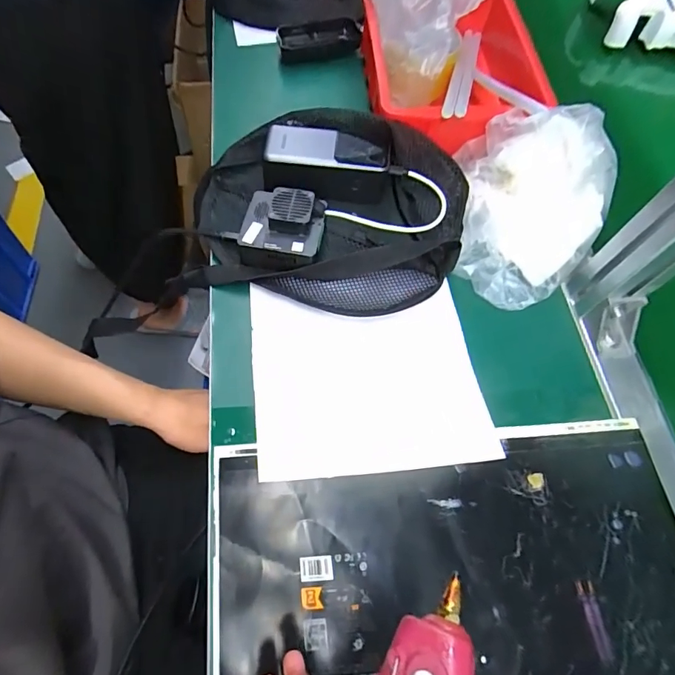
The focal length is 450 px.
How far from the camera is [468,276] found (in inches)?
18.63

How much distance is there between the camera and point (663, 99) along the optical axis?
0.737 m

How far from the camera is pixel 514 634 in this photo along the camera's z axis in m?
0.333

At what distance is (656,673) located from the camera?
1.095 feet

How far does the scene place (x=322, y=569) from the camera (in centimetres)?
33.6

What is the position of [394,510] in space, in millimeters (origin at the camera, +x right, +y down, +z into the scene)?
(42, 137, 362)

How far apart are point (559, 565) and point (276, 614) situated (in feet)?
0.703

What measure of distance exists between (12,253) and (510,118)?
4.025 feet

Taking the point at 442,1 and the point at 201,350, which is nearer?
the point at 442,1

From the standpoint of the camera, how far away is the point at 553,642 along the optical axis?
33.3 centimetres

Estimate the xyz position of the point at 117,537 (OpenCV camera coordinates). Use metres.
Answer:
(-0.212, 0.191, 0.404)

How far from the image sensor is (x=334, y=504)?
35.6 centimetres

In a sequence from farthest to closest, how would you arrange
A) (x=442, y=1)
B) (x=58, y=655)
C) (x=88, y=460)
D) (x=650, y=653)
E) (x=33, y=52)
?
(x=33, y=52)
(x=442, y=1)
(x=88, y=460)
(x=650, y=653)
(x=58, y=655)

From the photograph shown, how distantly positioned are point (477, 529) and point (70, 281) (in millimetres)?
1362

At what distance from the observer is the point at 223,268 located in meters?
0.451

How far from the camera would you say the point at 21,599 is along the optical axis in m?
0.257

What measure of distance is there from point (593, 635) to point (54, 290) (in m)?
1.466

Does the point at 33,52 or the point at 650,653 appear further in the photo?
the point at 33,52

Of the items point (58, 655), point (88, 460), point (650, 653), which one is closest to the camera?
point (58, 655)

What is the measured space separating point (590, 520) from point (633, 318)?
7.39 inches

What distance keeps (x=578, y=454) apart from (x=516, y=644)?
0.501 feet

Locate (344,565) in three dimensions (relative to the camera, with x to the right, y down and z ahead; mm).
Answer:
(2, 172, 340)

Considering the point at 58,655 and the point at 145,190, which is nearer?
the point at 58,655
